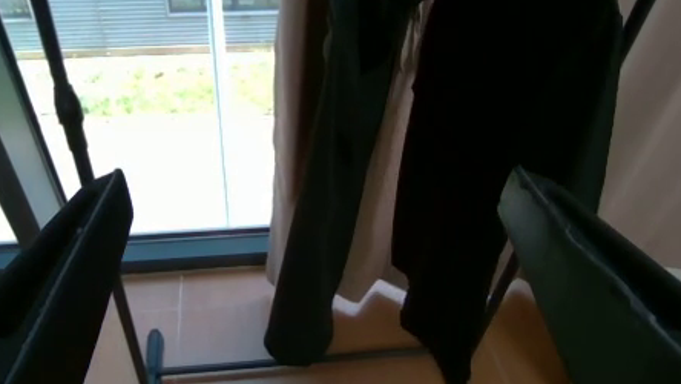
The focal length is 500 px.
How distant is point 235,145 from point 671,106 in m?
0.943

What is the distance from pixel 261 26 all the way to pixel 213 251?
2.306 ft

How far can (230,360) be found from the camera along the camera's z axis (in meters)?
1.274

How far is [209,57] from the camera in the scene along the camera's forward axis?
1.136 metres

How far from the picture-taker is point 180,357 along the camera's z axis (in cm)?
126.5

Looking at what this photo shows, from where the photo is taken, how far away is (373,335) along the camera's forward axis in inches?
53.30

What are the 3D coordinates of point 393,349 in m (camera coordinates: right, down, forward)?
(0.135, 0.415, 1.321)

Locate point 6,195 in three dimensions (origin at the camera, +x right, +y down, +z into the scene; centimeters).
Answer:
(-50.6, 0.5, 69.4)

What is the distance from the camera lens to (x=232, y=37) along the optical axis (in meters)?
1.114

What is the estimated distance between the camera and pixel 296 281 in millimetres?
689

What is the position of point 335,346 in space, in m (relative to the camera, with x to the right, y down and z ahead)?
(-0.018, 0.410, 1.315)

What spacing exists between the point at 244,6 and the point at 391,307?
0.888 m

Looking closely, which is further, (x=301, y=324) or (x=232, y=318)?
(x=232, y=318)

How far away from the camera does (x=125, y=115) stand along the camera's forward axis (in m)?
1.184

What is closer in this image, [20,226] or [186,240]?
[20,226]

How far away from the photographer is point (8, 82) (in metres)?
0.683

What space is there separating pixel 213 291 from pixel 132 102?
23.74 inches

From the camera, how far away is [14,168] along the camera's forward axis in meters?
0.667

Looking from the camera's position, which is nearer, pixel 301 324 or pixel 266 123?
pixel 301 324

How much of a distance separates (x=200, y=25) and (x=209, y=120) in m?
0.258

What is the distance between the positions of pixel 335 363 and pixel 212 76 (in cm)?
79.0
